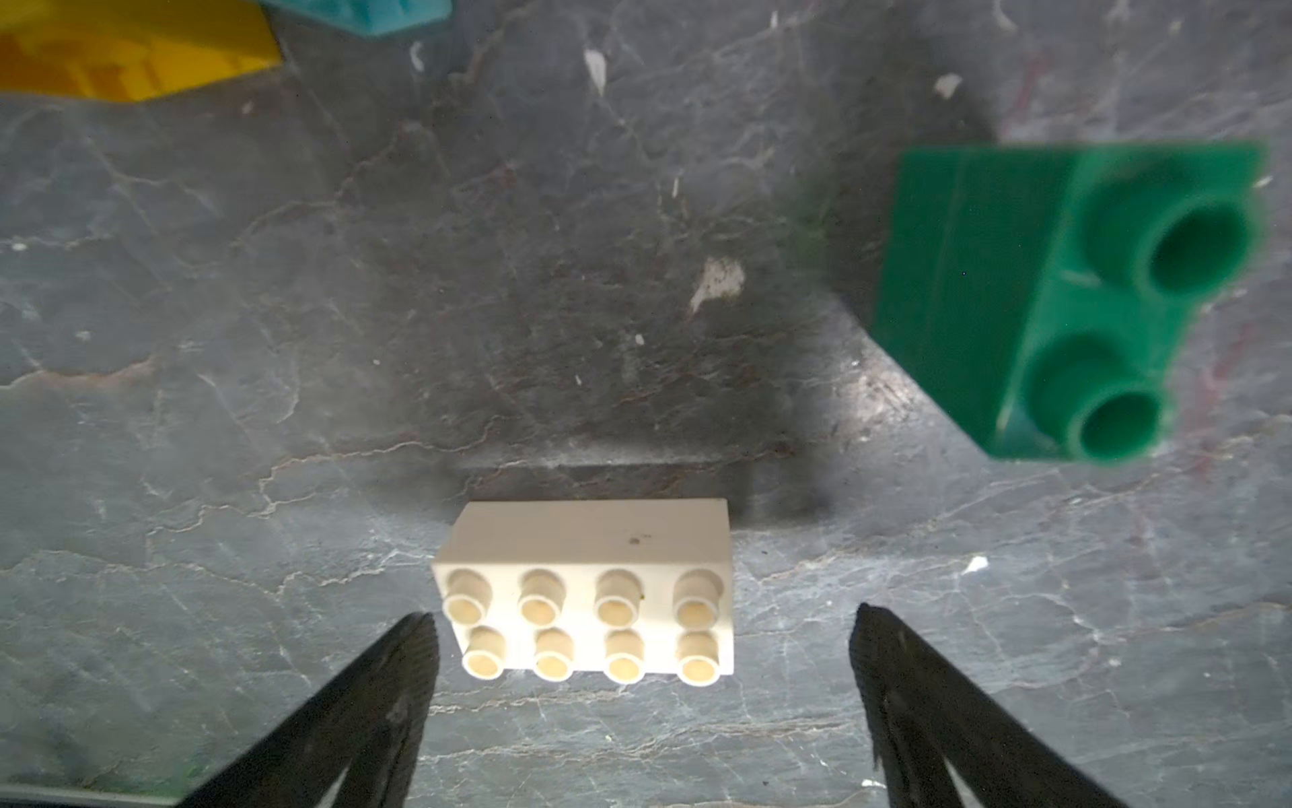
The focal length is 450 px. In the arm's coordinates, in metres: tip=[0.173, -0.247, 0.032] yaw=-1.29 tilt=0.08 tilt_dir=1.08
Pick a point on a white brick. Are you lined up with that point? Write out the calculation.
White brick: pixel (583, 595)
Where the gripper would land: (645, 636)
Error right in the image ≈ -0.014 m
Error up in the image ≈ 0.009 m
Image right, in the arm's axes = (cos(yaw), sin(yaw)) = (cos(-1.29), sin(-1.29)) = (0.277, -0.961)
Image up, in the arm's axes = (-sin(yaw), cos(yaw)) = (0.961, 0.277)
Move = error right * image right + error up * image up = -0.014 * (0.277, -0.961) + 0.009 * (0.961, 0.277) = (0.005, 0.016) m
Goal = tip + move = (0.173, -0.247) + (0.005, 0.016) = (0.178, -0.231) m
Length of the move = sqrt(0.005^2 + 0.016^2) = 0.017 m
Lined up (within 0.02 m)? 0.017 < 0.02, so yes
